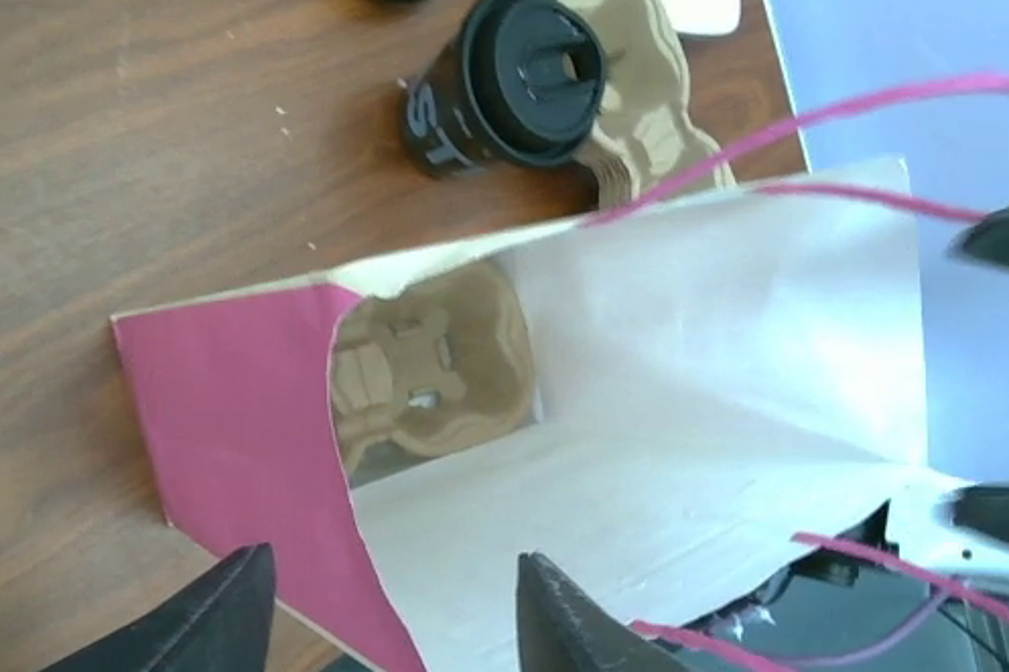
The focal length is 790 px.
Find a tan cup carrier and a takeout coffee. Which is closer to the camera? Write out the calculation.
Tan cup carrier: at (642, 47), depth ≈ 50.1 cm
Takeout coffee: at (516, 76), depth ≈ 38.6 cm
Depths: 38.6 < 50.1
Closer to the camera: takeout coffee
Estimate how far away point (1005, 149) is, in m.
0.62
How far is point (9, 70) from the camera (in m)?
0.36
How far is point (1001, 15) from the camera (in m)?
0.59
